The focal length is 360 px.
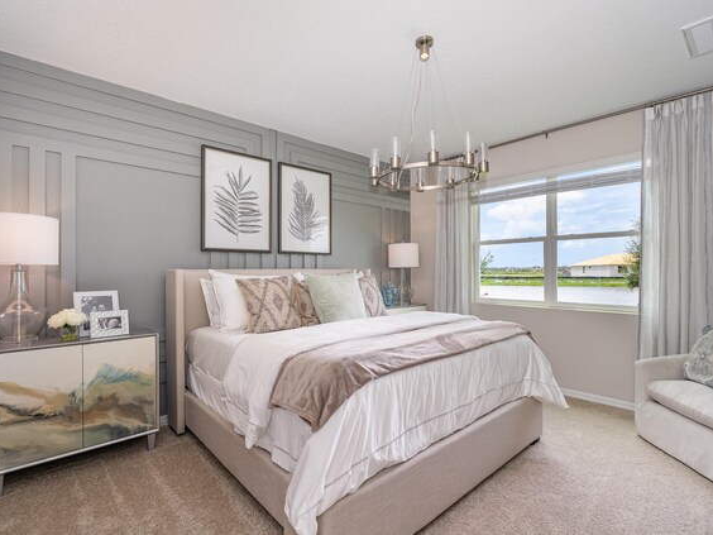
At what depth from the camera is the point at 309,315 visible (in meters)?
2.82

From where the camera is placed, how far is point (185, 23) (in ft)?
6.70

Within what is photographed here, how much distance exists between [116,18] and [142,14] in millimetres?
158

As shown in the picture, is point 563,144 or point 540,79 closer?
point 540,79

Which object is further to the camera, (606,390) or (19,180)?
(606,390)

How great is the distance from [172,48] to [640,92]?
3.53m

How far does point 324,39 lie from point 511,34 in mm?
1130

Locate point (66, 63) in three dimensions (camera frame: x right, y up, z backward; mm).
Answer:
(-1971, 1379, -2358)

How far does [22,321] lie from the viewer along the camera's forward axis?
2.04m

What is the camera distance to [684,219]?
3005 mm

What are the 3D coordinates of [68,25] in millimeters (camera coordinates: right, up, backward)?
(-1666, 1395, -2011)

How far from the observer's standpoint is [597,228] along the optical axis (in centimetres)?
360

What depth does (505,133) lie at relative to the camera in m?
3.82

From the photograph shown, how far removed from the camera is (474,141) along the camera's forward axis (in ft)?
13.2

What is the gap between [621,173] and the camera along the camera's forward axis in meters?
3.41

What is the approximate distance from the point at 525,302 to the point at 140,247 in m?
3.79

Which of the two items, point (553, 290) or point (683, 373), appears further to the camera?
point (553, 290)

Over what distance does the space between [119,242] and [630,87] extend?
4.10 meters

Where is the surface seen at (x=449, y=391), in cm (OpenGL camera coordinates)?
(47, -64, -188)

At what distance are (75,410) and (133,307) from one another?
82cm

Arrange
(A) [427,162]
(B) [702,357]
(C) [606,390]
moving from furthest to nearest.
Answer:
(C) [606,390], (B) [702,357], (A) [427,162]

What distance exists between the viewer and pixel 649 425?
264cm

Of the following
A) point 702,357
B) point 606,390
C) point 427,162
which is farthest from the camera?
point 606,390
